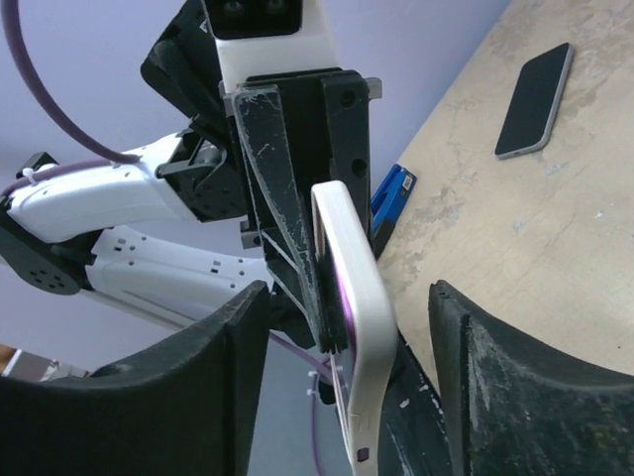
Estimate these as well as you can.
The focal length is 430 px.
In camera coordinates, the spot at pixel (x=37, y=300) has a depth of 84.3 cm.
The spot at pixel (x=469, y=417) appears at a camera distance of 9.2 cm.
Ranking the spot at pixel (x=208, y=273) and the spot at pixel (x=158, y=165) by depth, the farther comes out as the spot at pixel (x=208, y=273).
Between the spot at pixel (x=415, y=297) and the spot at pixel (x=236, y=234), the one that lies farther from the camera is the spot at pixel (x=236, y=234).
